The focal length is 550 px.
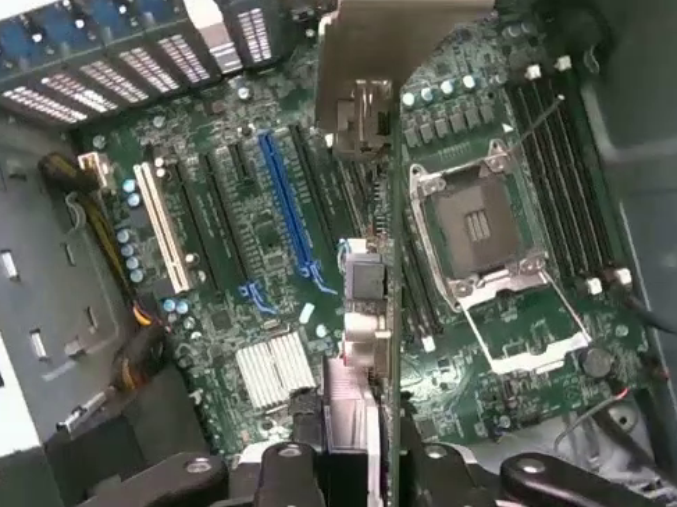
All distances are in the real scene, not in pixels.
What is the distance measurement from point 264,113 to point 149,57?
94mm

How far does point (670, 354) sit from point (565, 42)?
0.715ft

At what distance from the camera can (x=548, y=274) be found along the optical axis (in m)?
0.366

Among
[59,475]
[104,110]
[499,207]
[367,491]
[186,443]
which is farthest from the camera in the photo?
[499,207]

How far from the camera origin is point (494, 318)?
0.373m

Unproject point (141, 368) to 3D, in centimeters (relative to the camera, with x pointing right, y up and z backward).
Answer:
(-10.9, -6.4, -29.8)

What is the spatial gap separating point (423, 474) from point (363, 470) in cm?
2.0

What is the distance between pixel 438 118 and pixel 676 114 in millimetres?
134

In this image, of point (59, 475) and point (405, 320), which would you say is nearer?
point (59, 475)

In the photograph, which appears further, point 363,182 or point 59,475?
point 363,182

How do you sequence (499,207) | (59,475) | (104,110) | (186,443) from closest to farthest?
(59,475) < (186,443) < (104,110) < (499,207)

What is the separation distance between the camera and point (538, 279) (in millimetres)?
362

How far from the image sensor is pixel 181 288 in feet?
1.148

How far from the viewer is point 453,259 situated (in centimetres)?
36.7

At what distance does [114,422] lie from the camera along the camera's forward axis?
24.8cm

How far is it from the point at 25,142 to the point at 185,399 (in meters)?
0.174

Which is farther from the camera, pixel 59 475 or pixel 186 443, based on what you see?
pixel 186 443

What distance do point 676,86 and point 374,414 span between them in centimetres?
26.2

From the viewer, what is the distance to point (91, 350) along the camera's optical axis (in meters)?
0.291

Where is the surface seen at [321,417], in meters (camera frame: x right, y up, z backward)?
(-0.004, -0.039, -0.130)

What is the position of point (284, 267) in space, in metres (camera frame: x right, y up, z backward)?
(-0.036, -0.009, -0.365)

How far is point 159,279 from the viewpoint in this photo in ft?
1.173

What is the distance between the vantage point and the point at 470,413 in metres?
0.376
